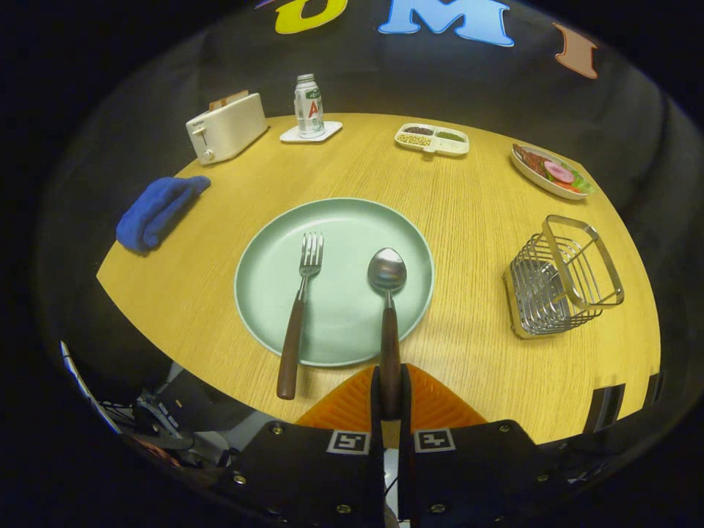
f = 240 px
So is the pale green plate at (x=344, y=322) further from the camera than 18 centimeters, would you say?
Yes
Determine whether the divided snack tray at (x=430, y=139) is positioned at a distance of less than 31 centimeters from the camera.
No
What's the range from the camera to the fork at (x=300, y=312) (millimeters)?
206 millimeters
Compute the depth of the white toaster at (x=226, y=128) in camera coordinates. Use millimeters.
409 millimeters
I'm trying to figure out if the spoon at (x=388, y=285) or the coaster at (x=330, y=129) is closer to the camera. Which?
The spoon
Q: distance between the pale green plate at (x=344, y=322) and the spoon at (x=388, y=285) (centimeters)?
5.9 centimeters
